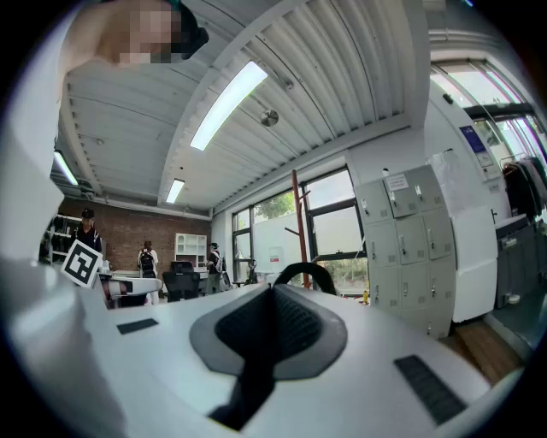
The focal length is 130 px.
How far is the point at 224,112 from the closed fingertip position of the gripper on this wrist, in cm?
155.2

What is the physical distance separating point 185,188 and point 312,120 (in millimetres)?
3303

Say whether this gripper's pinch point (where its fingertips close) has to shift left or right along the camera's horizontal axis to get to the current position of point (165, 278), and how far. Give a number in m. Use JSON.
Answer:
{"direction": "left", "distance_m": 1.488}

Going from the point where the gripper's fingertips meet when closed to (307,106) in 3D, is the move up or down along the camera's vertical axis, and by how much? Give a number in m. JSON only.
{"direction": "up", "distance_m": 1.558}

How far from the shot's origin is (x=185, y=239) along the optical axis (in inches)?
148.23

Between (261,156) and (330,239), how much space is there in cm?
197.9

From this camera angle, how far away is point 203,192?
3308 millimetres

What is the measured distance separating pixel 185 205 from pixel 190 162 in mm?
2405

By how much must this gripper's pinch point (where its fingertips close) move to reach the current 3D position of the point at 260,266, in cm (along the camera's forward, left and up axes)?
(306.7, 37.6, -113.7)

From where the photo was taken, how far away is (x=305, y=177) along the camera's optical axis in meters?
2.505

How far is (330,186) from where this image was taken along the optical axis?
2301 mm

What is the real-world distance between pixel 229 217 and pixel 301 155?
2986 mm

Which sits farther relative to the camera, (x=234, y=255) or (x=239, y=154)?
(x=234, y=255)

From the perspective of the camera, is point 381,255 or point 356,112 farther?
point 356,112

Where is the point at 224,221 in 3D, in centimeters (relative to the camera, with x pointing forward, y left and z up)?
(405.9, 166.8, -3.9)

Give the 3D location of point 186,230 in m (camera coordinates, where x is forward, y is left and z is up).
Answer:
(3.923, 3.042, -0.365)

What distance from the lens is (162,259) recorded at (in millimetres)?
3166

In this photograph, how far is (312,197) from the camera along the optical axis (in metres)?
2.524

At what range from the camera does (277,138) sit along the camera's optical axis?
6.162ft

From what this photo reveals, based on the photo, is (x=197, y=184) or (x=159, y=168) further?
(x=197, y=184)

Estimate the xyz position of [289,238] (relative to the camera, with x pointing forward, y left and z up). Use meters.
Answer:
(2.712, -0.300, -0.390)

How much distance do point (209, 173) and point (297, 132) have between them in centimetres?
196.6

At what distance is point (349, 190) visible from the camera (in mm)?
2053

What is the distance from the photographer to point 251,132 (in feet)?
5.662

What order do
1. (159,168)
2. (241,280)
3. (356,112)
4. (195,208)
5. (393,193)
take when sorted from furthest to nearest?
(195,208) → (241,280) → (159,168) → (356,112) → (393,193)

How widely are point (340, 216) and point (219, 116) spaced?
2218 millimetres

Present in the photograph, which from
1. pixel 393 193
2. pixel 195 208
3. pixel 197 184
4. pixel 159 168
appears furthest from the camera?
pixel 195 208
